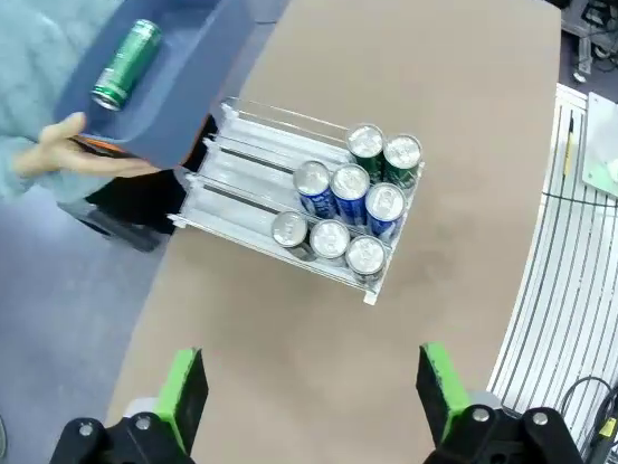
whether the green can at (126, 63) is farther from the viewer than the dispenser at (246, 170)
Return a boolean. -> False
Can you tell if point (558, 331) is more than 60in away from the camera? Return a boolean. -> False
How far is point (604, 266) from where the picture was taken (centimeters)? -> 69.0
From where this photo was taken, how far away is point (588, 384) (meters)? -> 0.639
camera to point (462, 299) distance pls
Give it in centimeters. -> 60.5
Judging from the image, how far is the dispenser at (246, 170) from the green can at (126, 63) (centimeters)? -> 29.3
